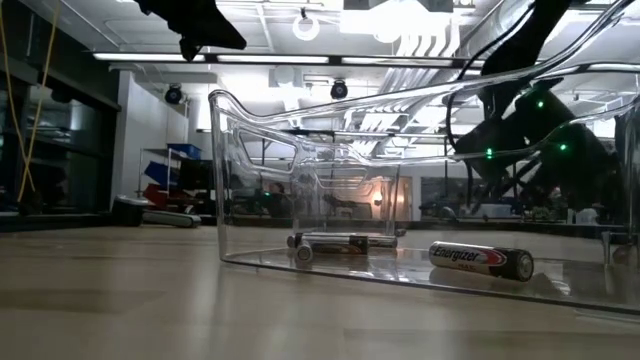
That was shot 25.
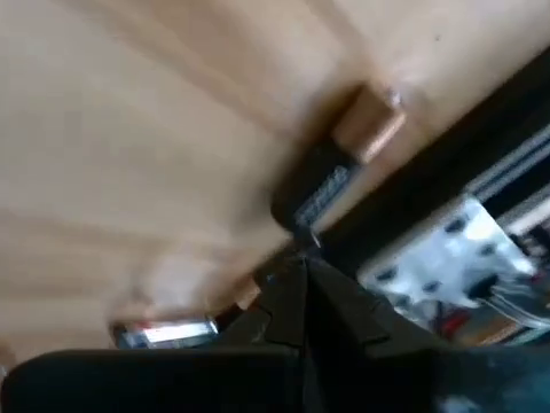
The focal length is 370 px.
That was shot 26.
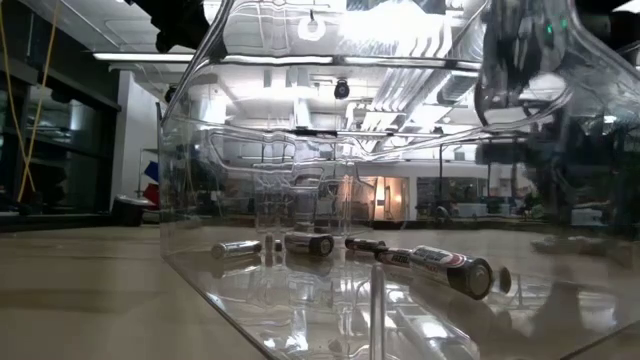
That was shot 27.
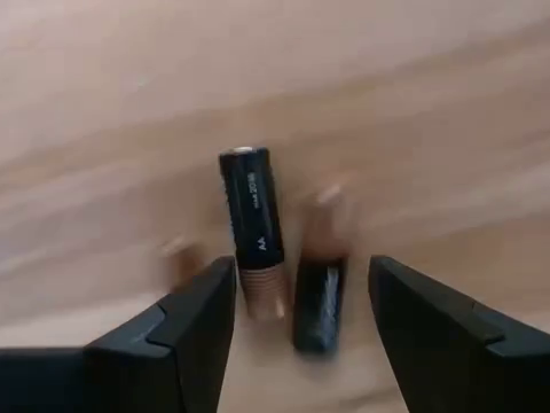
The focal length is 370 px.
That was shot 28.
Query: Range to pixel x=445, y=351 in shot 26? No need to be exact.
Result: Roughly 38 millimeters from the viewpoint.
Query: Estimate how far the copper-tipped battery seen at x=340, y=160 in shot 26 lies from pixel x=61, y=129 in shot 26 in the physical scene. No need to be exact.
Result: Just about 76 millimeters.
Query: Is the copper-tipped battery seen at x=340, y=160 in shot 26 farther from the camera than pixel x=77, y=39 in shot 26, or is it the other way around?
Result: The copper-tipped battery seen at x=340, y=160 in shot 26 is more distant.
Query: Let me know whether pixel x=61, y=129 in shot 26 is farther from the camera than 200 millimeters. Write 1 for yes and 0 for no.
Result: 0
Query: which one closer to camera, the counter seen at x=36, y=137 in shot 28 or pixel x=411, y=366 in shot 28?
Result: Pixel x=411, y=366 in shot 28, I think.
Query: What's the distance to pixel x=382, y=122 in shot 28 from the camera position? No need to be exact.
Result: It's about 109 millimeters away.
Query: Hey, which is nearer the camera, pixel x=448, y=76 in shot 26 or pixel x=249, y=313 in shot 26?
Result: That's pixel x=249, y=313 in shot 26.
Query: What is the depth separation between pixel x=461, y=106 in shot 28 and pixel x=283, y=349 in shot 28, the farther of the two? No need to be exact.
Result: My estimate is 20 millimeters.
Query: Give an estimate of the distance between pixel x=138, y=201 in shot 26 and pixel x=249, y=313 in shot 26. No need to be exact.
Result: Around 56 millimeters.
